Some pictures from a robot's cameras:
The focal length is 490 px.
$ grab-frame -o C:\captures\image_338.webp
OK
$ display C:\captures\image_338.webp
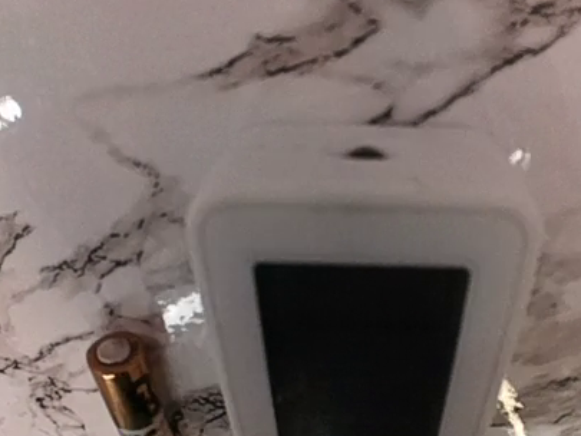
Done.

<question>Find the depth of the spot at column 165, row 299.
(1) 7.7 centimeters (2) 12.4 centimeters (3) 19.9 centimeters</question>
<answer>1</answer>
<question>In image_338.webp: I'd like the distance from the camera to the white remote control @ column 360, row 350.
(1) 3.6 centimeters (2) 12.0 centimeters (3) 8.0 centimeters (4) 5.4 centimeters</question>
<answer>4</answer>
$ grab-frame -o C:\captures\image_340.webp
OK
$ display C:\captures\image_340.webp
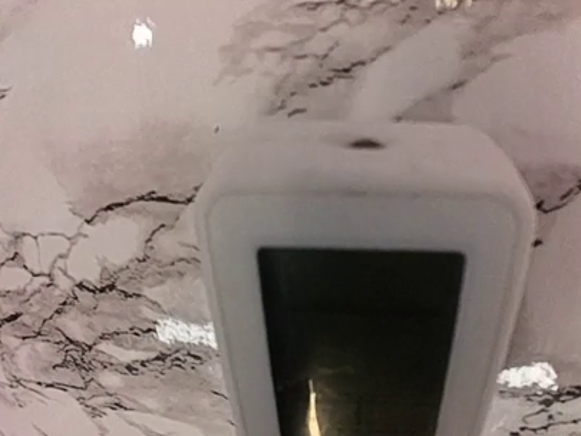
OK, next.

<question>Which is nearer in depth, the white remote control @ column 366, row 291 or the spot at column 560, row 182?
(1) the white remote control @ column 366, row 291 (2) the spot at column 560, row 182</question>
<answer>1</answer>
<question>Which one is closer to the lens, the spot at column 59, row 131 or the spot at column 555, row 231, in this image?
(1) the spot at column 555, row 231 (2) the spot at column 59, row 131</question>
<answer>1</answer>
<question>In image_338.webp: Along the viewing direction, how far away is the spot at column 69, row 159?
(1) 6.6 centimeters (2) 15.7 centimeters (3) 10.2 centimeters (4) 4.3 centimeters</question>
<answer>1</answer>
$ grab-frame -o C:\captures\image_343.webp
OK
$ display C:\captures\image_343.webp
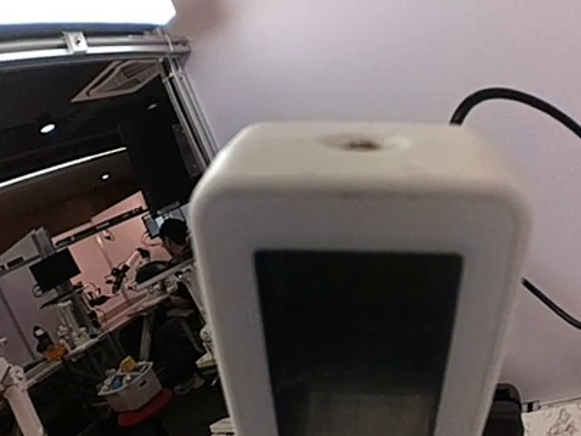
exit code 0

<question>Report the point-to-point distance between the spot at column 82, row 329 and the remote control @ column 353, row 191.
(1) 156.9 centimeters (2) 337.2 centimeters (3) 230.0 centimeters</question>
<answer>2</answer>
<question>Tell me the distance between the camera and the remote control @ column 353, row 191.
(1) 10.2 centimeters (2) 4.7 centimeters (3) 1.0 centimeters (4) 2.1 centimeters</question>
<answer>2</answer>
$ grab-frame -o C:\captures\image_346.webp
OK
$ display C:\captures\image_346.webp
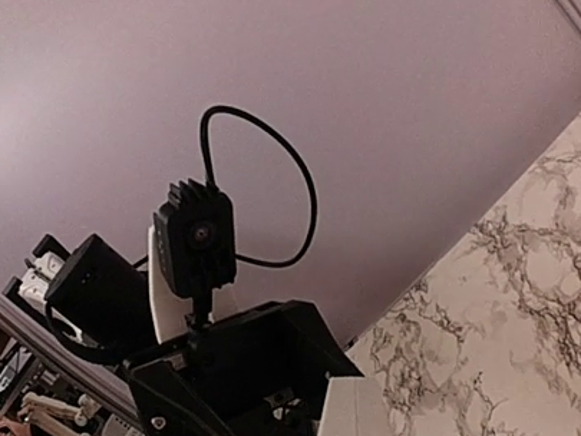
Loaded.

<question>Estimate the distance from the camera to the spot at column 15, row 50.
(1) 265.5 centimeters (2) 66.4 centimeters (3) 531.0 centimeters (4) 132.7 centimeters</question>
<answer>2</answer>
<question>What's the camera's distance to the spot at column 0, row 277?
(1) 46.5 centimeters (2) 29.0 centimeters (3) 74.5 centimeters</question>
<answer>3</answer>
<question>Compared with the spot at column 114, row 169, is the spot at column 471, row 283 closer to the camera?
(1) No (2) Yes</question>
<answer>2</answer>
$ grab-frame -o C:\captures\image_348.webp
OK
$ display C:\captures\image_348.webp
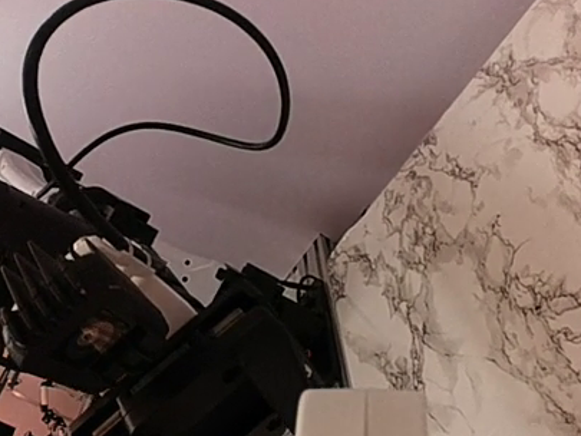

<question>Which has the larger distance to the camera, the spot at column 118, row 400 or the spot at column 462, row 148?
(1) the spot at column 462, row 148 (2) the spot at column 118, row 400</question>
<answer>1</answer>
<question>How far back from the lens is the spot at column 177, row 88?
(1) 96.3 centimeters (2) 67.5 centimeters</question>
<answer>2</answer>
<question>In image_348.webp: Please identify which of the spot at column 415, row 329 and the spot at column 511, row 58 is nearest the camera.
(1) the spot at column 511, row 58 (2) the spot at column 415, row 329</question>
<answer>2</answer>
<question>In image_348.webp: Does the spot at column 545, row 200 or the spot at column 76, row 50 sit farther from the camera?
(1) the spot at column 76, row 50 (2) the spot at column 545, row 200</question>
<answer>1</answer>
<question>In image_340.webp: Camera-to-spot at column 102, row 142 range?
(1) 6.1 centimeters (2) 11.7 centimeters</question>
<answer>2</answer>
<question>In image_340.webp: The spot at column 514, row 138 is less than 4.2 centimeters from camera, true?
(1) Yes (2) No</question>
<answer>2</answer>
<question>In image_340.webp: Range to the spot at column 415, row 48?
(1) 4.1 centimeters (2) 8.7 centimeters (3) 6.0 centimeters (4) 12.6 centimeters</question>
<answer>2</answer>
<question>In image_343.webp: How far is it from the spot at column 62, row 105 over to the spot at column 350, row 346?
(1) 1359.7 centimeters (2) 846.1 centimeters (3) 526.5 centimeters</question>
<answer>3</answer>
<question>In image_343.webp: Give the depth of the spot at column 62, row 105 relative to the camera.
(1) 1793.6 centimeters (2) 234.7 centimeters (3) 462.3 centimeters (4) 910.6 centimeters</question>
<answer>3</answer>
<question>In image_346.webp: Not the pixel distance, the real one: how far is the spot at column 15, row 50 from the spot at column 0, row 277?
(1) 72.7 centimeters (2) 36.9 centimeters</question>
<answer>2</answer>
